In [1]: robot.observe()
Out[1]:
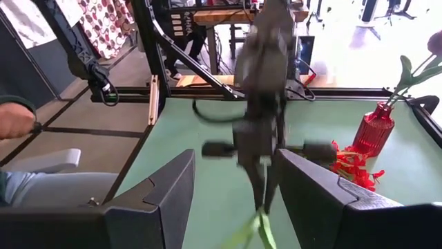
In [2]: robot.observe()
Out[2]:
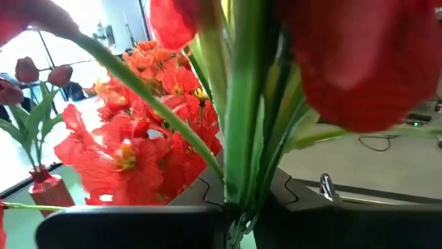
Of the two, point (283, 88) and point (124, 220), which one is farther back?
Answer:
Point (283, 88).
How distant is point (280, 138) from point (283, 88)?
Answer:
Roughly 2cm.
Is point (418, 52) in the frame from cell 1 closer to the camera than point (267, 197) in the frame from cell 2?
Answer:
No.
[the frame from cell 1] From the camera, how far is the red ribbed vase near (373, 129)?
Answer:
Roughly 48cm.
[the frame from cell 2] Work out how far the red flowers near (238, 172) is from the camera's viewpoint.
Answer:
Roughly 7cm.
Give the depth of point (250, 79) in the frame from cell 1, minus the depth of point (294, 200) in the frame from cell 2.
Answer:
19cm.
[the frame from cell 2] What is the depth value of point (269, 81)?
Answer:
Roughly 6cm.
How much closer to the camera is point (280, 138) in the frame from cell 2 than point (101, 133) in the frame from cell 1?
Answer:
204cm.
